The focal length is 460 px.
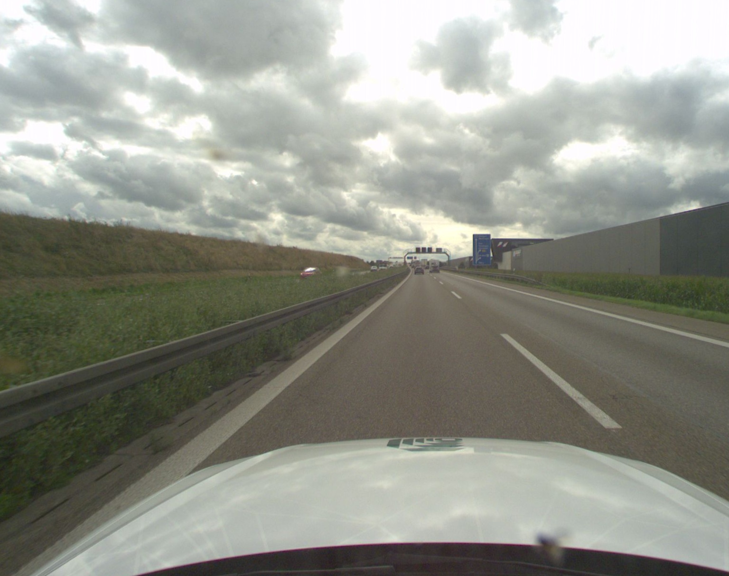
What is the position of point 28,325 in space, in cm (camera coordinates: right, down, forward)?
(-335, 36, 513)

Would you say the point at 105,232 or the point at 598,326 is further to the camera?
the point at 105,232

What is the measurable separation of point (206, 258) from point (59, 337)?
51218 mm

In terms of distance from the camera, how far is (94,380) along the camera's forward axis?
4.24 metres

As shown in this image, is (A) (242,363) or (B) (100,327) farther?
(A) (242,363)

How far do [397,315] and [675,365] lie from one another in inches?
350

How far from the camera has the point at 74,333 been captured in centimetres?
515

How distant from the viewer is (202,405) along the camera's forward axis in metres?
5.70

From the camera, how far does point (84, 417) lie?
4017mm

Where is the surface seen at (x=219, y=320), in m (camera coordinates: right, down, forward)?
(-2.11, 0.47, 7.28)

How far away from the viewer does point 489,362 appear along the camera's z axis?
720cm

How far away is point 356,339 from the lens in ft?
32.9

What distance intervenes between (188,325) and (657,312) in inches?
553

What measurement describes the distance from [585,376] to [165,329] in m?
5.28

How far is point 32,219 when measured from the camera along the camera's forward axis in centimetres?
3659

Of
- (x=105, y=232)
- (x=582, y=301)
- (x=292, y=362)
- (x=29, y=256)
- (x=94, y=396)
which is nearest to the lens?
(x=94, y=396)

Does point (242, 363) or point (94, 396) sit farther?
point (242, 363)

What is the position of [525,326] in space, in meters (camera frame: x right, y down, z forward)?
(4.07, 0.94, 11.17)

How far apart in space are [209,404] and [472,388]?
3156mm

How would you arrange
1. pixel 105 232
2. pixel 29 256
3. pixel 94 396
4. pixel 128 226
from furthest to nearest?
pixel 128 226
pixel 105 232
pixel 29 256
pixel 94 396

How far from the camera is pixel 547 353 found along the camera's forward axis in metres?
7.72

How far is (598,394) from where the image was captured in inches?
203

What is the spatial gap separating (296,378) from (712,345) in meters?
7.43
